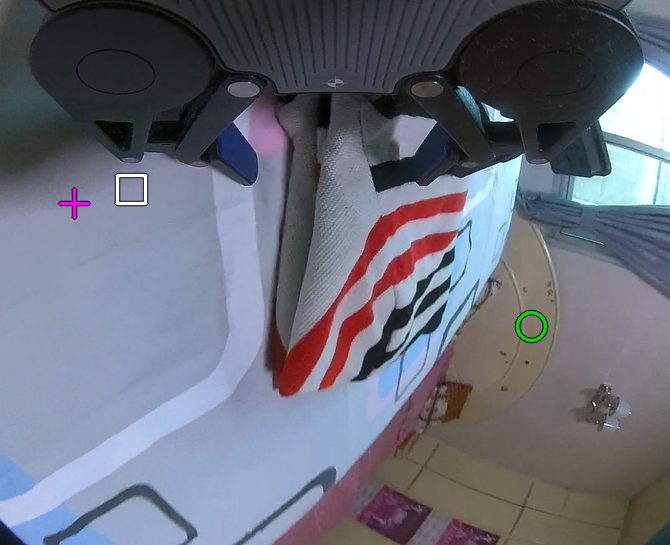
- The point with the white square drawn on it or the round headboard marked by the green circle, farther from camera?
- The round headboard marked by the green circle is the more distant one.
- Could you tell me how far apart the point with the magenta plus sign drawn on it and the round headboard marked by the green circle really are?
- Roughly 181.5cm in a straight line.
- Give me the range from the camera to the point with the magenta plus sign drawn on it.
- The camera is 8.9cm from the point with the magenta plus sign drawn on it.
